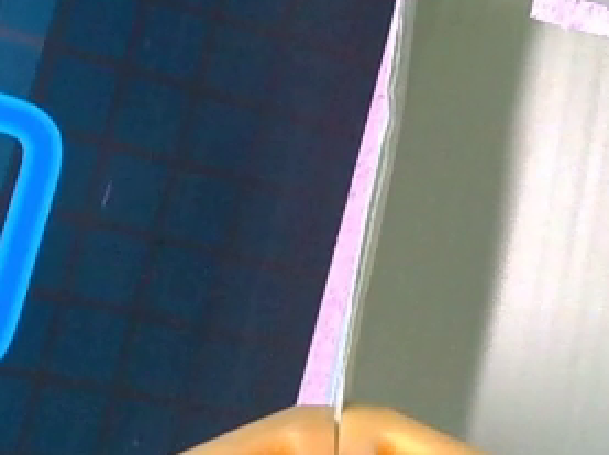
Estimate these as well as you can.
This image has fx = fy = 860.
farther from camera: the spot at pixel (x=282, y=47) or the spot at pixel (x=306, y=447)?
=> the spot at pixel (x=282, y=47)
